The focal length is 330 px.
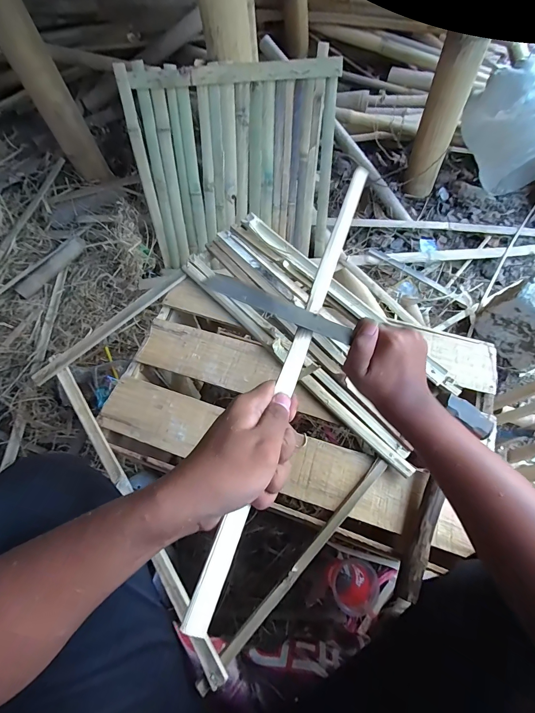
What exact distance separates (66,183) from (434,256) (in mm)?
1171

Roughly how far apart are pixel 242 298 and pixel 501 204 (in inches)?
47.30

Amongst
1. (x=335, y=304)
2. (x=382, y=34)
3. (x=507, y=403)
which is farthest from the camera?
(x=382, y=34)

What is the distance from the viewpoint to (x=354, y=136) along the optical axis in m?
1.08

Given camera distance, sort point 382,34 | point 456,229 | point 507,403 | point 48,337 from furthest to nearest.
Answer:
1. point 382,34
2. point 456,229
3. point 48,337
4. point 507,403

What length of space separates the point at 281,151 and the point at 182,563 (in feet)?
3.16

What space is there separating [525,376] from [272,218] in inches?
31.15

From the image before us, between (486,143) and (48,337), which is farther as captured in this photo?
(486,143)

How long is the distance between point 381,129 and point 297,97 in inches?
17.00

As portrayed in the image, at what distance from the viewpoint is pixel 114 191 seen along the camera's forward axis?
107.9 cm

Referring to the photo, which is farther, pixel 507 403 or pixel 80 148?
pixel 80 148

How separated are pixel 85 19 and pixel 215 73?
0.88m

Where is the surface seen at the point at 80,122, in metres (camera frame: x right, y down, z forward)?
(-0.547, -0.688, 0.979)

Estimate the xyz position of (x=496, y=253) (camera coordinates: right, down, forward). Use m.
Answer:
(0.689, -0.311, 1.005)

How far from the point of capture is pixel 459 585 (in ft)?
1.26

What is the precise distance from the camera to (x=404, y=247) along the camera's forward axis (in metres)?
1.05

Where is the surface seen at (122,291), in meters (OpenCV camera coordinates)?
(-0.427, -0.192, 0.983)

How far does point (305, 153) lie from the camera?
0.82 m

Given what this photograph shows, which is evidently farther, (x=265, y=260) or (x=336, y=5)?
(x=336, y=5)

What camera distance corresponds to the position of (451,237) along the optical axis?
1.05 m

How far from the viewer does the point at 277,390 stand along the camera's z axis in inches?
11.83

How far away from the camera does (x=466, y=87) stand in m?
0.84

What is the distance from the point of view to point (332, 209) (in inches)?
42.85
